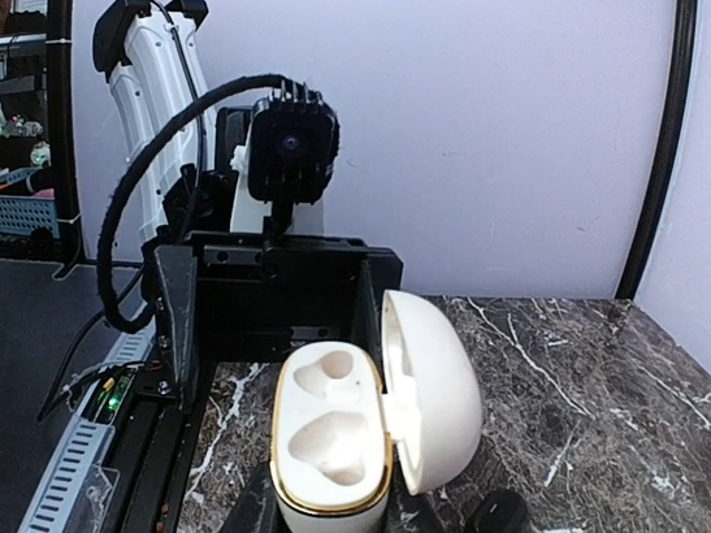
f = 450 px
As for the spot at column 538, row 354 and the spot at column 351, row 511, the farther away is the spot at column 538, row 354.
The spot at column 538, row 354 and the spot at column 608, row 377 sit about 4.1 in from each other.
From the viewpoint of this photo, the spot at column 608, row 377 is 20.3 in away.
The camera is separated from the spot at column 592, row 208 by 28.3 in.
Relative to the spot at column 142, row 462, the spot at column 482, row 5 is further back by 9.0 in.
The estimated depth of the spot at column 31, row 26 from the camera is 21.7 in.
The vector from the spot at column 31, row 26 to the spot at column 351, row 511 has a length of 34.2 in.
